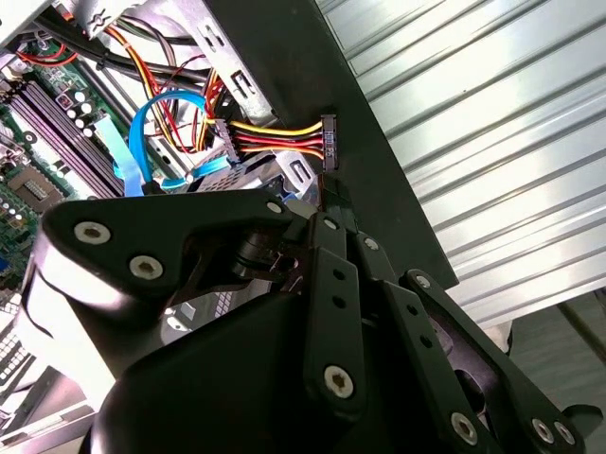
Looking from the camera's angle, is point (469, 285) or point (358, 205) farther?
point (469, 285)

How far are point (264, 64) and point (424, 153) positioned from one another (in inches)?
9.70

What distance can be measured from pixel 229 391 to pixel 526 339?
6.145 ft

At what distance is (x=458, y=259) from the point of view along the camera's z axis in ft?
1.389

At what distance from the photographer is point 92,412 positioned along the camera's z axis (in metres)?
0.289

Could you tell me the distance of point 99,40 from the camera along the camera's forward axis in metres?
0.260

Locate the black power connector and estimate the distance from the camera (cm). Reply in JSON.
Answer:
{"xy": [329, 143], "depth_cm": 15.4}

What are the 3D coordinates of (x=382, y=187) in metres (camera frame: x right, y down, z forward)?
(0.039, -0.018, 0.181)

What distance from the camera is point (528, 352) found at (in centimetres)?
163.1

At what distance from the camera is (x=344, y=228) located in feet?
0.410

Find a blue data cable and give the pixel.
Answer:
[137, 143]

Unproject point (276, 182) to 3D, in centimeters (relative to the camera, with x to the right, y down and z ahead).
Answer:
(-1.4, -2.4, 20.9)

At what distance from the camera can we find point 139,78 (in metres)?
0.276

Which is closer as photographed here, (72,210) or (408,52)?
(72,210)

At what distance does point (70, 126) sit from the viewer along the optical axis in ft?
1.052

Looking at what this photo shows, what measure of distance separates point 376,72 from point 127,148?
24.0cm

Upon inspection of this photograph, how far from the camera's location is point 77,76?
306 mm

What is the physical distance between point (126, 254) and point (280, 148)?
10.7 centimetres

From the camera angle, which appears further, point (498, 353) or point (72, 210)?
point (498, 353)
